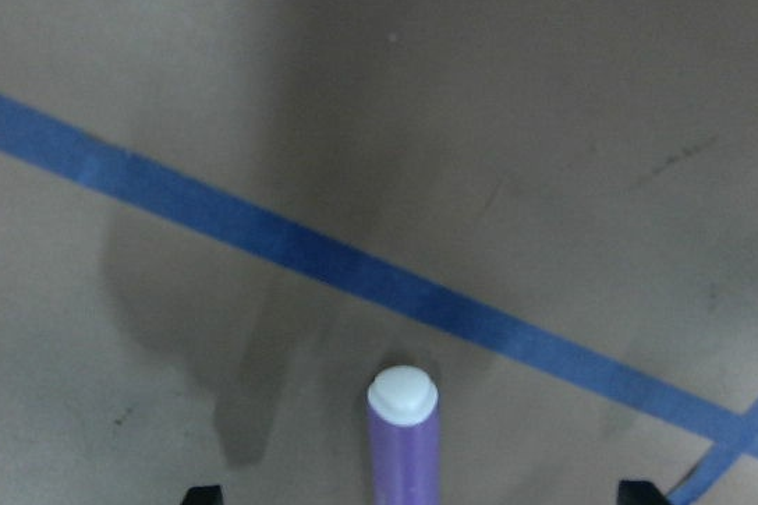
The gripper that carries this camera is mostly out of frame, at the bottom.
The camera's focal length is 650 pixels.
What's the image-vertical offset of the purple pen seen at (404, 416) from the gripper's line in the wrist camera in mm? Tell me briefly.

Target offset 28 millimetres up.

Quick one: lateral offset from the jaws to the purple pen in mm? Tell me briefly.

Just about 4 millimetres left.

